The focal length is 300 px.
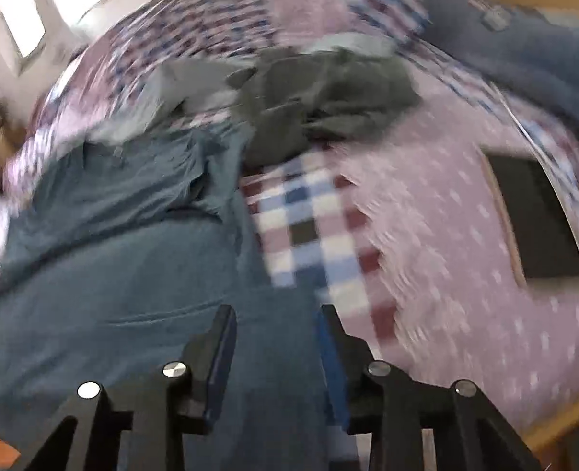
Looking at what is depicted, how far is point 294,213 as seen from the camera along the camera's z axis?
10.83 inches

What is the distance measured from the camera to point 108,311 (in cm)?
24.2

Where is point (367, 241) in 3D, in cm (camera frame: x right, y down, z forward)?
(6.2, 0.5, 22.9)

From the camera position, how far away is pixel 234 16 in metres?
0.716

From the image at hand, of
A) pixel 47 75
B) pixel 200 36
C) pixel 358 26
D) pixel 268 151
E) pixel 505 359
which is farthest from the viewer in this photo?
pixel 47 75

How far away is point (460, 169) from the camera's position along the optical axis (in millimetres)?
253

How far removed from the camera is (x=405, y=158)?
0.919ft

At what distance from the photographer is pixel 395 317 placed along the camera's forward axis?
0.184 m

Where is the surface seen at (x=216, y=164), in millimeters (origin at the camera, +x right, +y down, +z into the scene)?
(-90, -88, 351)

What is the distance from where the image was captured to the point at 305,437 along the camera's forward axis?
0.476 feet

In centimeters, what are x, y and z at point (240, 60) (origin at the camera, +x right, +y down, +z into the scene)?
(-11.4, -42.5, 62.0)

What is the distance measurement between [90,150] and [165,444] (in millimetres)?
587

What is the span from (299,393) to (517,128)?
38.1cm

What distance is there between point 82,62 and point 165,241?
0.992 meters

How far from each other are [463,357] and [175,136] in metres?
0.526

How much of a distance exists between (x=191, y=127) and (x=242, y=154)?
239 millimetres

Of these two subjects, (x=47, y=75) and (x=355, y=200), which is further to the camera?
(x=47, y=75)

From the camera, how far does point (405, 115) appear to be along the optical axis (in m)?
0.368

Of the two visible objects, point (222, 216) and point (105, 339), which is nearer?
point (105, 339)

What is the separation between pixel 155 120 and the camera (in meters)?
0.537

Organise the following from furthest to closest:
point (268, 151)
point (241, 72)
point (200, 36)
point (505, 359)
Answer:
point (200, 36) > point (241, 72) > point (268, 151) > point (505, 359)

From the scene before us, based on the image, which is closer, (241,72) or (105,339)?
(105,339)

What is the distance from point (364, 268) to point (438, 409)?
0.509 feet
